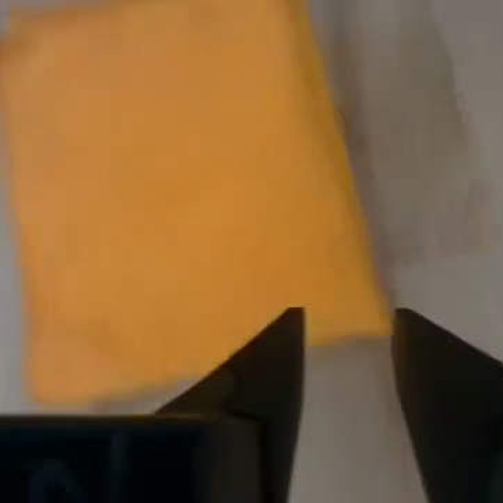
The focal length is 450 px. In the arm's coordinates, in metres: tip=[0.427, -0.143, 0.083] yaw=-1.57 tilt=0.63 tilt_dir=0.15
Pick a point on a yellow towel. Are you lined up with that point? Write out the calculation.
Yellow towel: pixel (192, 231)
Going straight down, the gripper lands at: (362, 356)
Error right in the picture: about -0.075 m
Error up in the picture: about 0.056 m
Picture right, in the arm's axes = (cos(yaw), sin(yaw)) = (cos(-1.57), sin(-1.57)) = (0.001, -1.000)
Picture up, in the arm's axes = (-sin(yaw), cos(yaw)) = (1.000, 0.001)
Move = error right * picture right + error up * picture up = -0.075 * (0.001, -1.000) + 0.056 * (1.000, 0.001) = (0.056, 0.075) m
Goal = tip + move = (0.427, -0.143) + (0.056, 0.075) = (0.483, -0.068) m
Distance to move = sqrt(0.056^2 + 0.075^2) = 0.094 m
Lined up (within 0.02 m)? 0.094 >= 0.02, so no
